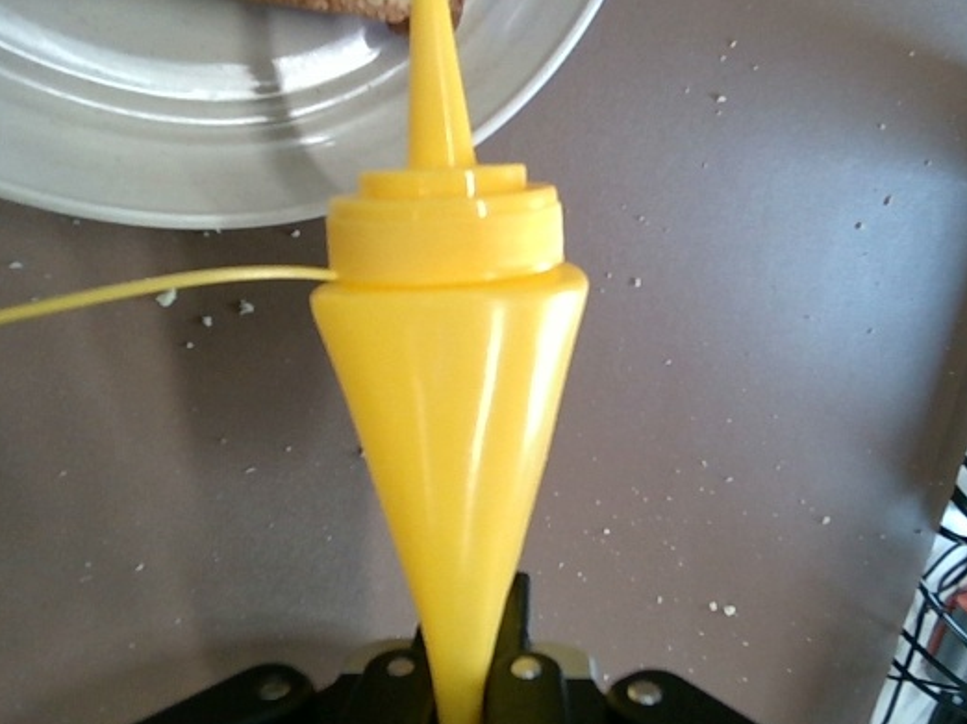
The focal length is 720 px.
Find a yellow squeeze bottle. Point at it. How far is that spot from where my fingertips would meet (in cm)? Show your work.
Where the fingertips would meet: pixel (485, 615), depth ≈ 16.4 cm
Yellow squeeze bottle: pixel (447, 319), depth ≈ 10.3 cm
Forward = object depth - fingertip depth = 10.3 - 16.4 = -6.1 cm
Right of the fingertips ≈ -0.1 cm
Down from the fingertips ≈ -6.5 cm
Distance = √(forward² + right² + down²) = √((-6.1)² + (-0.1)² + (-6.5)²) = 8.9 cm
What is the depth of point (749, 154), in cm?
26.1
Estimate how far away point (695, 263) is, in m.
0.268
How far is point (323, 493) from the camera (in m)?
0.220
